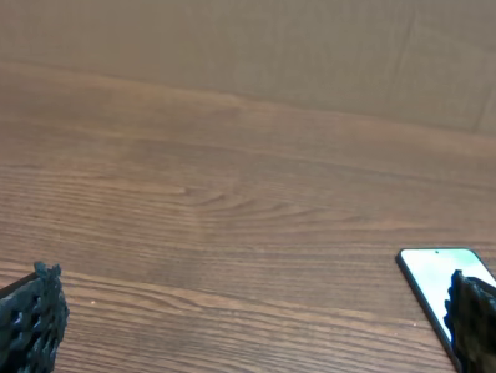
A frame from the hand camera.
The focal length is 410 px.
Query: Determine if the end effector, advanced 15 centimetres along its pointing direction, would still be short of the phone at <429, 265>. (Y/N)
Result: Y.
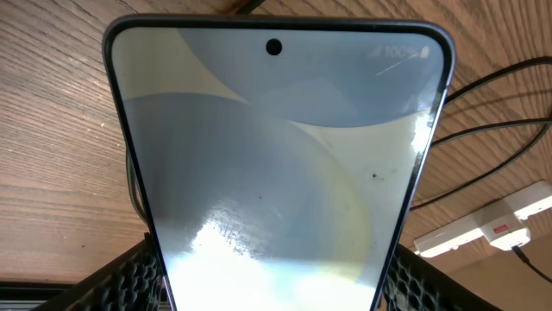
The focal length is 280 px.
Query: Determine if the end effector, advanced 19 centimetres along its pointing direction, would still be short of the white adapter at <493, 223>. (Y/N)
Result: Y.
